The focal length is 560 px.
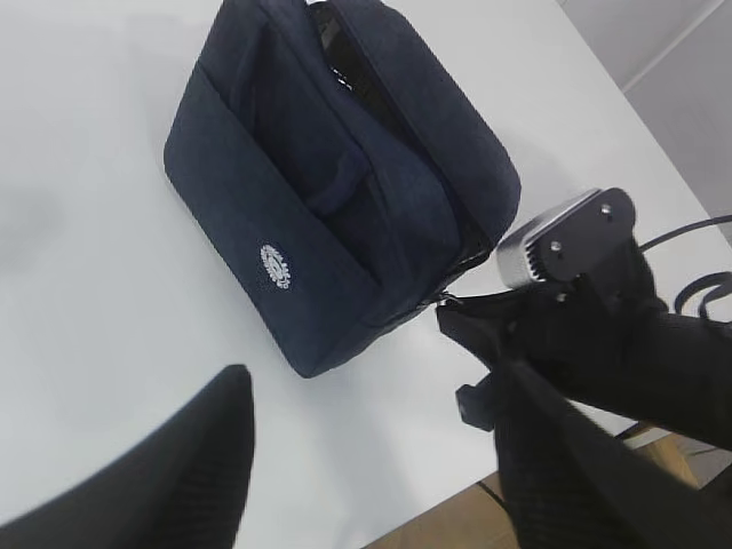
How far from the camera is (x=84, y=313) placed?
0.386 m

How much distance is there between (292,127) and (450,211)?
10.4cm

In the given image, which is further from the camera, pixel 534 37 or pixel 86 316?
pixel 534 37

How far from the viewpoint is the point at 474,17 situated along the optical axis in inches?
29.35

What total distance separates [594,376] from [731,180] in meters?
1.096

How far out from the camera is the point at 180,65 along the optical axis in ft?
1.696

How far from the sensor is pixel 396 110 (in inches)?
13.60

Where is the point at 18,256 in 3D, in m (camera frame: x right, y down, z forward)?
(-0.237, 0.001, 0.387)

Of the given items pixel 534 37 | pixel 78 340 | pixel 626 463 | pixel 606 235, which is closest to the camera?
pixel 626 463

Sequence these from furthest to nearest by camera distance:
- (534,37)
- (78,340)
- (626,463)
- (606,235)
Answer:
(534,37) → (78,340) → (606,235) → (626,463)

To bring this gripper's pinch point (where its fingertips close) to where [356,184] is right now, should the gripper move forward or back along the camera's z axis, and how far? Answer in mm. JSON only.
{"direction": "forward", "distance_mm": 176}

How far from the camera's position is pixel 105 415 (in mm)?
363

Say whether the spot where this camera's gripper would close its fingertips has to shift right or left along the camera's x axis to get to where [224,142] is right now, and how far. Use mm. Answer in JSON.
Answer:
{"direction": "left", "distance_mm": 97}

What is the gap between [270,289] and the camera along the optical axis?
1.264ft

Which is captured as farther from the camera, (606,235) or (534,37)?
(534,37)

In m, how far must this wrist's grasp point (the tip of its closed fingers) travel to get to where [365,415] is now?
0.325

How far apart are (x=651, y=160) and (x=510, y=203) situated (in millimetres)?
506

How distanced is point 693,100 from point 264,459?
1181 millimetres

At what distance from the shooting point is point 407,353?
471 mm

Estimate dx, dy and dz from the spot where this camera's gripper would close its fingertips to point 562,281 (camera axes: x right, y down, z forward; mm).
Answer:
(91, -19, 149)

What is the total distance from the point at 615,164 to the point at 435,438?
0.458 m

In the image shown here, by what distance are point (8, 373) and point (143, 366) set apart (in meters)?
0.078

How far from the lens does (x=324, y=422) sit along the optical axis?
417mm

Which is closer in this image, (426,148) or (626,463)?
(626,463)

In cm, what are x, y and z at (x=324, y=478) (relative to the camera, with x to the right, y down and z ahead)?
(-2.9, 15.7, 39.9)

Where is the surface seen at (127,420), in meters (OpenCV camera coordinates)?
(-0.154, 0.107, 0.367)

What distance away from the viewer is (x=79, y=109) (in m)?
0.457
